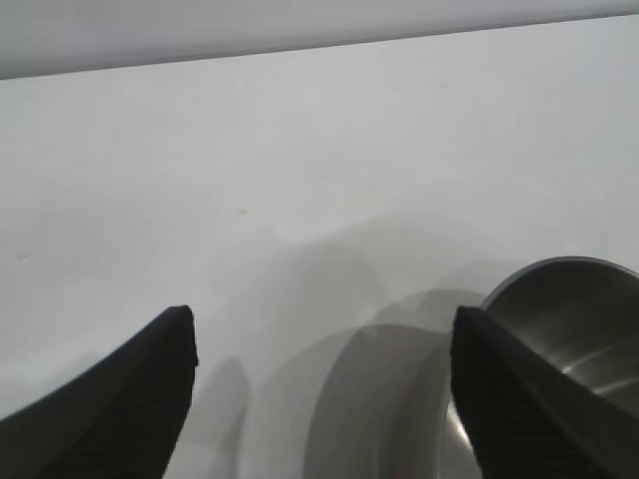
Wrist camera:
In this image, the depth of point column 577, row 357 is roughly 29.7 centimetres.
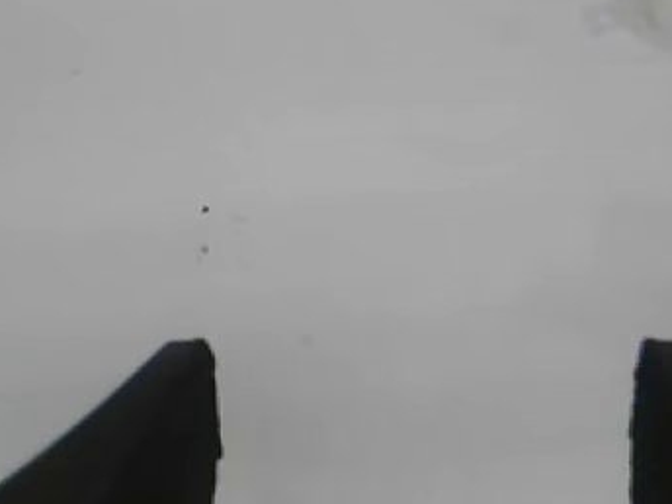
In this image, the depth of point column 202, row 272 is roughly 40.2 centimetres.
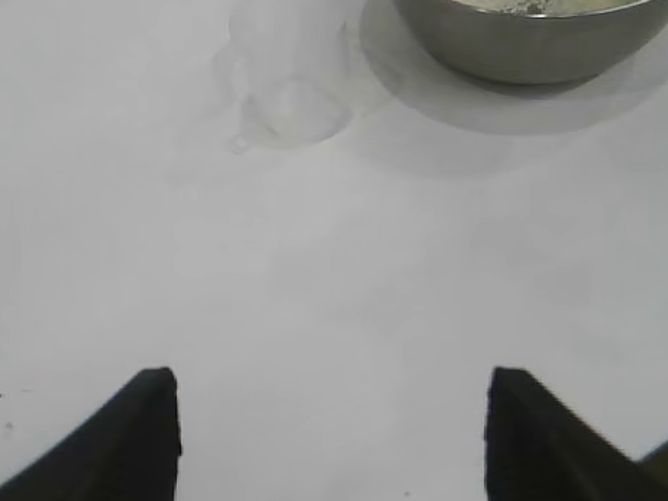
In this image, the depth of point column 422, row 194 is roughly 43.7 centimetres.
